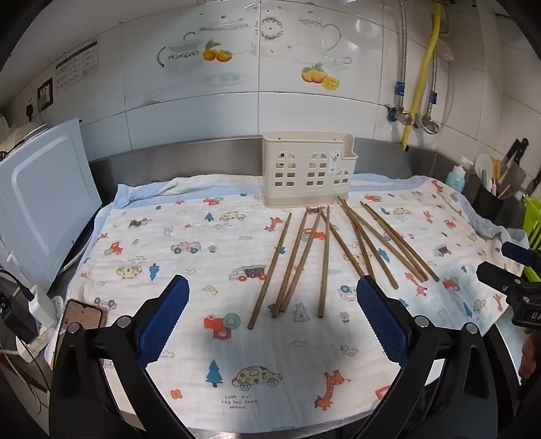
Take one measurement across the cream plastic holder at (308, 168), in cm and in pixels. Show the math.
Physical size ≈ 15.4 cm
Edges: (309, 131), (310, 204)
Size in the image = √((310 − 309)² + (204 − 131)²) = 73 px
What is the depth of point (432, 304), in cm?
22.9
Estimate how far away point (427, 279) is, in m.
0.27
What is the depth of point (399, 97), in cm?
42.4
